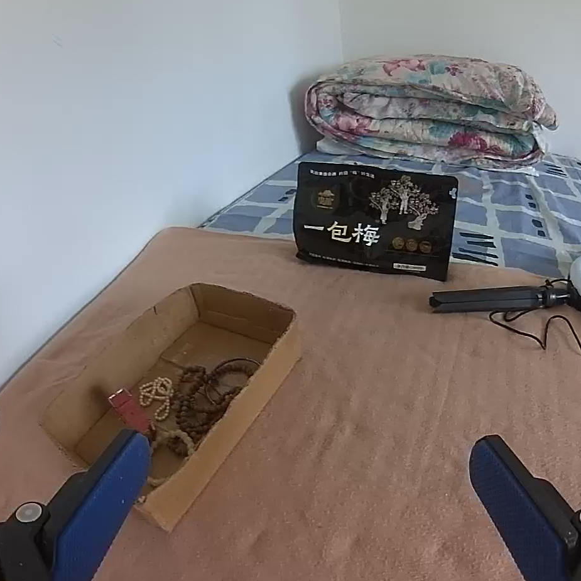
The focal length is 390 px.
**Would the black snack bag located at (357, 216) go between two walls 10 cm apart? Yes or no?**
no

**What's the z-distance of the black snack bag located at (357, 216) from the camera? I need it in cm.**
Depth: 53.8 cm.

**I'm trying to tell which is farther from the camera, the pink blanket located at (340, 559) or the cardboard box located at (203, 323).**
The cardboard box, it's more distant.

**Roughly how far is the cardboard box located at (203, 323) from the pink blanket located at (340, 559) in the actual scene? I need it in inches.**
It comes to 13.3 in.

